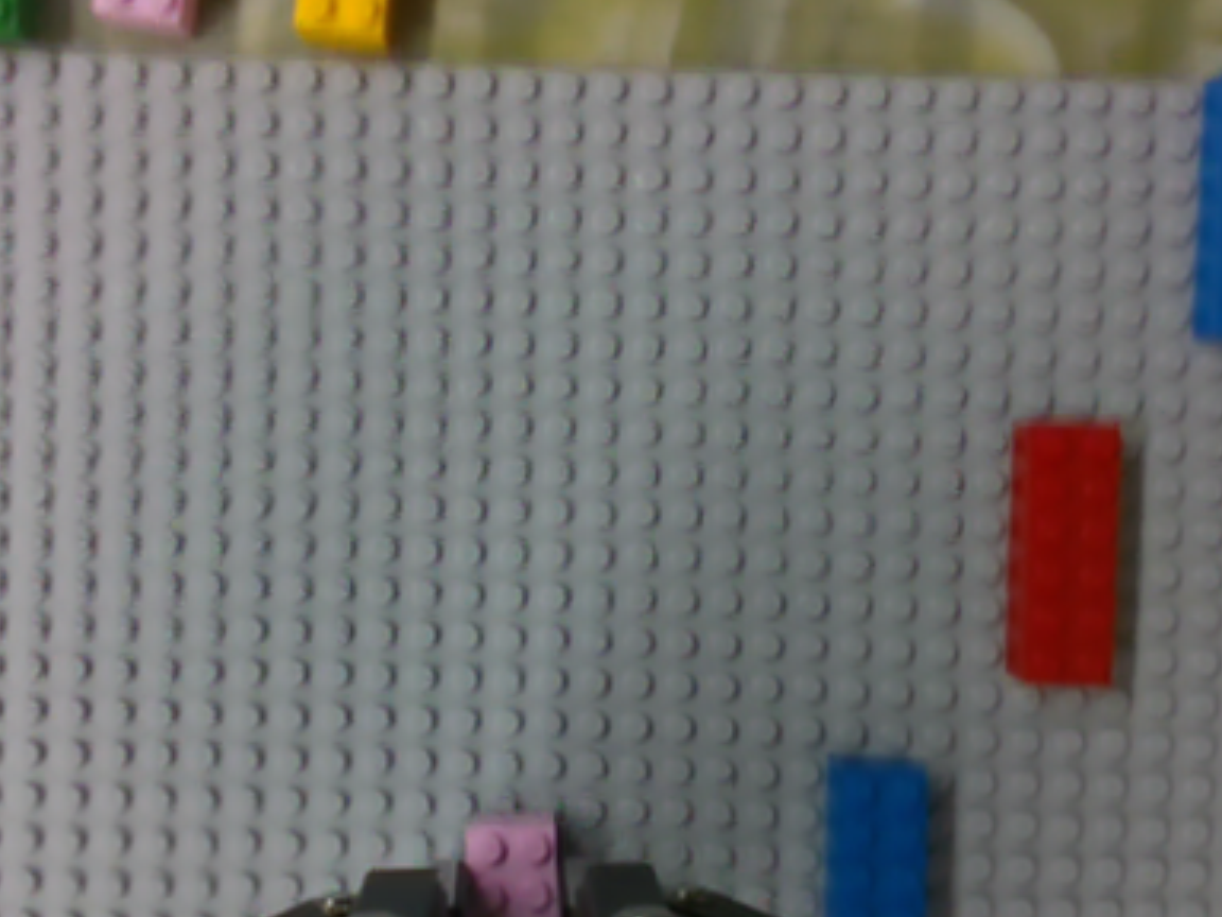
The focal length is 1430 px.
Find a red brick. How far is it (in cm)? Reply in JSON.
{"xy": [1064, 552], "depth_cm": 25.0}
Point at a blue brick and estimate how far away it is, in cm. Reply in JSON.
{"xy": [879, 861], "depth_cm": 25.3}
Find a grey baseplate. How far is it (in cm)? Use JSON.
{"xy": [307, 472], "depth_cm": 25.9}
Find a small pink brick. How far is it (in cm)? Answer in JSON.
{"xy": [520, 858], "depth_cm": 24.6}
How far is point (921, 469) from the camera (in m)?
0.262
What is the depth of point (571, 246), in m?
0.261
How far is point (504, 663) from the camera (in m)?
0.262
